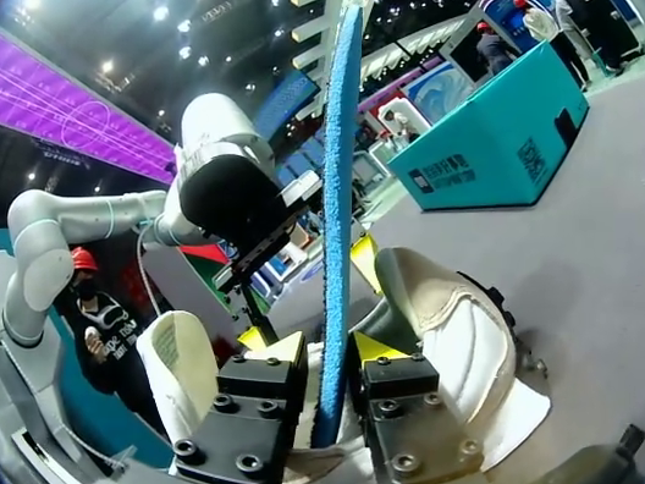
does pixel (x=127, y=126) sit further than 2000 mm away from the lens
yes
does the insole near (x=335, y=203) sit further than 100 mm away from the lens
no
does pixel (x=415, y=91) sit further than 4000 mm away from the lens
yes
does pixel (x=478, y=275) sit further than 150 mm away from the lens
yes
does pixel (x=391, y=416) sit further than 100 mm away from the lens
no
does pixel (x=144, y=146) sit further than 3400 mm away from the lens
yes
